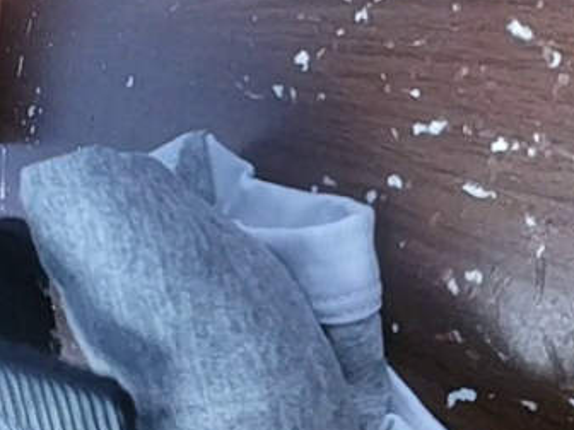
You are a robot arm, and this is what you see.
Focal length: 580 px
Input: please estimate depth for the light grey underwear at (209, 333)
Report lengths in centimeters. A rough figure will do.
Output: 8cm
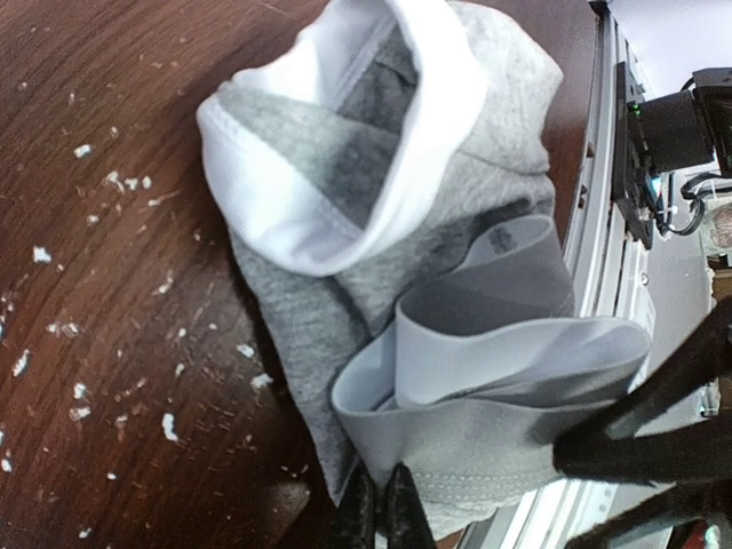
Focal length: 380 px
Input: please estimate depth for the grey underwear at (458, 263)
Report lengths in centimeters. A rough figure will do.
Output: 9cm
